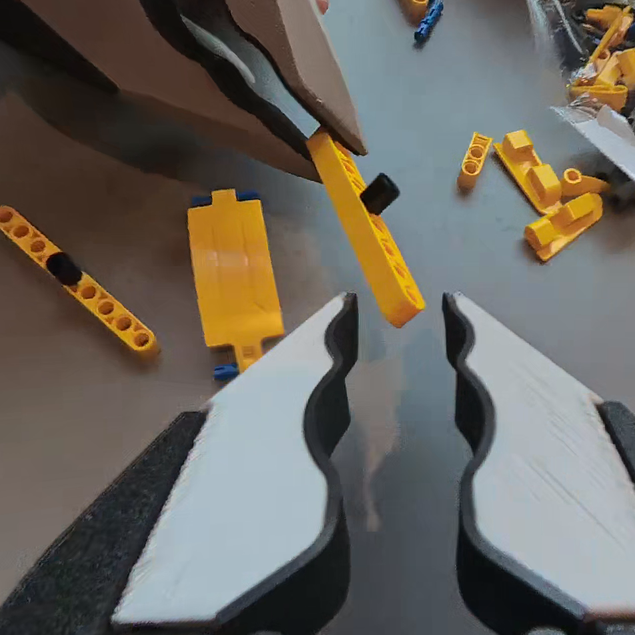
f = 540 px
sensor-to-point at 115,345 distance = 18.8 cm
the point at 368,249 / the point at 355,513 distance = 8.2 cm
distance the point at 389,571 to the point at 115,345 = 11.3 cm
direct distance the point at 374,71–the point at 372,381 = 13.8 cm
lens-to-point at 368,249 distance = 13.5 cm
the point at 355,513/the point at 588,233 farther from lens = the point at 588,233
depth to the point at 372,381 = 17.9 cm
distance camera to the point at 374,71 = 23.6 cm
